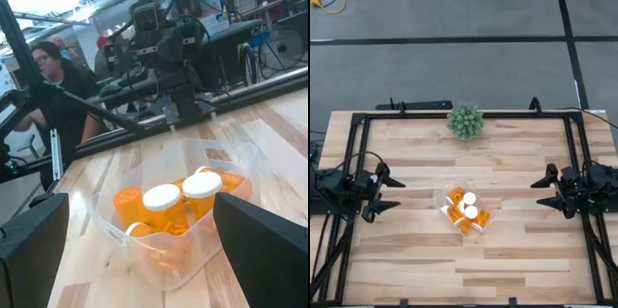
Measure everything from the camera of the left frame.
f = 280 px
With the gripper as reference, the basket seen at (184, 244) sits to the right.
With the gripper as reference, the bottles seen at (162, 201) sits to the right.
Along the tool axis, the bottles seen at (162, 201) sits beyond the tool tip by eighteen centimetres.
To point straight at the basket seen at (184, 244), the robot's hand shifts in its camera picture down.
